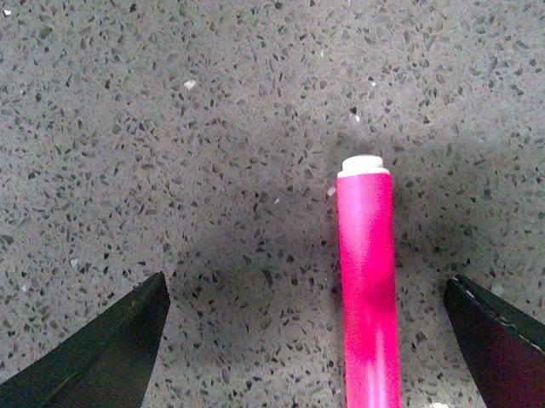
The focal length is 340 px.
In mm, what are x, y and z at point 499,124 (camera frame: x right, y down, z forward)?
(69, -26, 103)

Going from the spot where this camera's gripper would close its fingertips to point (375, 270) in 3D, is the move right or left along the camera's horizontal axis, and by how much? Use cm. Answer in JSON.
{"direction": "right", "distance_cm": 2.0}

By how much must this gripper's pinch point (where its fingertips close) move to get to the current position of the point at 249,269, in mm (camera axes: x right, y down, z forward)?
(-15, -4, 4)

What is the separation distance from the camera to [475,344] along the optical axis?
8.6 cm

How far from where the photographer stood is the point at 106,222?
10.6cm

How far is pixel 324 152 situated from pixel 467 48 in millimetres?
55

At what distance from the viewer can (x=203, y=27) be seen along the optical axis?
0.11 m

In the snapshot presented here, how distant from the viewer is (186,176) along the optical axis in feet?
0.35

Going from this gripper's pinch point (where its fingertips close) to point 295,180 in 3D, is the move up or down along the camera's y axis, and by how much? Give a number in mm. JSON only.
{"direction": "up", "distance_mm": 31}

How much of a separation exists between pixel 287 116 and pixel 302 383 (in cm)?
8.2

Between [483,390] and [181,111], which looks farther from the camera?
[181,111]

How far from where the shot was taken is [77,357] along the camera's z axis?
0.07m

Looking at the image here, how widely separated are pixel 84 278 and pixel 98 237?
0.01m

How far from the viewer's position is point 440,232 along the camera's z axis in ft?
0.34

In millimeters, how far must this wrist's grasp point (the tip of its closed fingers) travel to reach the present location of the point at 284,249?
11

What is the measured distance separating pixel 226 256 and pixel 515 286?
3.44 inches

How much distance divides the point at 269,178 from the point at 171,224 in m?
0.03

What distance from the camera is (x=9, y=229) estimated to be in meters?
0.11

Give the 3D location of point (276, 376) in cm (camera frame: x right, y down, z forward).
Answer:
(0.1, 5.2, 10.3)

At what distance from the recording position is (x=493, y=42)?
10.3cm

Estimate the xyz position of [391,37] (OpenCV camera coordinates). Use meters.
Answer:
(0.037, -0.053, 0.105)

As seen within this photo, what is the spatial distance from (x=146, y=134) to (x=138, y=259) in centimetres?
3.9

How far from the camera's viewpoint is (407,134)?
0.10m
